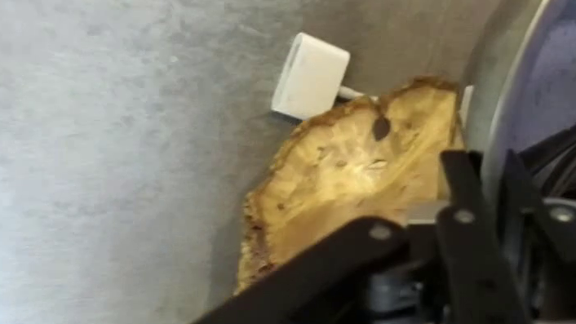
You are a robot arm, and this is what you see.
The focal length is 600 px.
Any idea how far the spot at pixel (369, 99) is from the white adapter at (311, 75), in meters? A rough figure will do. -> 0.04 m.
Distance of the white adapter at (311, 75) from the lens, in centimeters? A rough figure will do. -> 28 cm.
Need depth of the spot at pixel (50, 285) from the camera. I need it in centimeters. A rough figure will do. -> 26 cm.
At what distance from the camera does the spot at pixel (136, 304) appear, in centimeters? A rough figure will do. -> 28 cm.
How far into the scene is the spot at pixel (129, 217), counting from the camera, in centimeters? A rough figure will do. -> 27 cm.
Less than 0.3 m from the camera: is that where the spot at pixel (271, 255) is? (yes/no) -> Yes.
